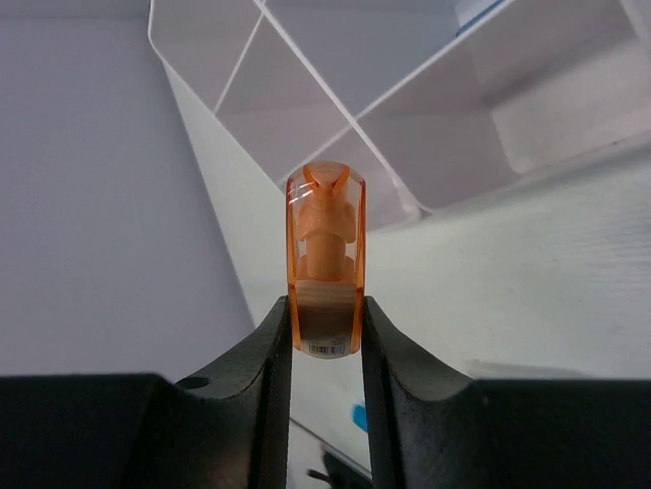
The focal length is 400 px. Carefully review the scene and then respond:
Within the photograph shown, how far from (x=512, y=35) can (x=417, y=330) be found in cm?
24.2

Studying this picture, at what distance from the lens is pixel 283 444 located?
98mm

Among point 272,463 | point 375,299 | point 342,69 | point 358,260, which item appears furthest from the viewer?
point 375,299

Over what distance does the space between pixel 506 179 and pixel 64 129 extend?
0.678m

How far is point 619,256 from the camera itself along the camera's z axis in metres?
0.183

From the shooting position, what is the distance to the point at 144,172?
0.675 meters

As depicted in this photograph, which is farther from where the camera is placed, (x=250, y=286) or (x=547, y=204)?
(x=250, y=286)

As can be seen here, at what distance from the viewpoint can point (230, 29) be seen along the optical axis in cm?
21.5

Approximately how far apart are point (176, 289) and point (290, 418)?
29.8cm

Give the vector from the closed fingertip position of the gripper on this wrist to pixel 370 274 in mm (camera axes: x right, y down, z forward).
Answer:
(34, 3, 206)

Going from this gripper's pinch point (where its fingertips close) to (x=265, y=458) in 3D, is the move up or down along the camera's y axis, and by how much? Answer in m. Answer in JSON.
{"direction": "down", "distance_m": 0.020}

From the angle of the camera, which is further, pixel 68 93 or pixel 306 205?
pixel 68 93

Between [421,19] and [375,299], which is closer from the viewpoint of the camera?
[421,19]

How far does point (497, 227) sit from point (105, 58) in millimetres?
709

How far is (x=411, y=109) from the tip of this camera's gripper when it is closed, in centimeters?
8.2

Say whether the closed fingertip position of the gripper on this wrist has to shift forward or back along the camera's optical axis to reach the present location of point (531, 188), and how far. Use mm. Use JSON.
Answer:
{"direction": "forward", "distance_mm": 59}

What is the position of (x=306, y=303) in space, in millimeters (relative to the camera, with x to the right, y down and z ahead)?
(-7, 14, 108)

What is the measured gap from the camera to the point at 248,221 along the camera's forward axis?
0.563m

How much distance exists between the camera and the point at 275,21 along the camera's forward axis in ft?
0.493

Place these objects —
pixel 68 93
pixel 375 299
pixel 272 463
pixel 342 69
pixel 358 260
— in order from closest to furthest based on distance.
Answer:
pixel 272 463
pixel 358 260
pixel 342 69
pixel 375 299
pixel 68 93

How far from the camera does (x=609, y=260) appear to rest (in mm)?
187

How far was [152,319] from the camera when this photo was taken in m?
0.660

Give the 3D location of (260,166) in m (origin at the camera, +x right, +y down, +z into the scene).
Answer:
(-0.044, -0.051, 0.243)

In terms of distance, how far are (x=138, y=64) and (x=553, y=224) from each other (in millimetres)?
726

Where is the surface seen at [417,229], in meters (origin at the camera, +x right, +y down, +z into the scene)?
(0.060, -0.015, 0.289)

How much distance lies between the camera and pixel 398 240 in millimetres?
310

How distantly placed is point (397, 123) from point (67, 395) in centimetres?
15.6
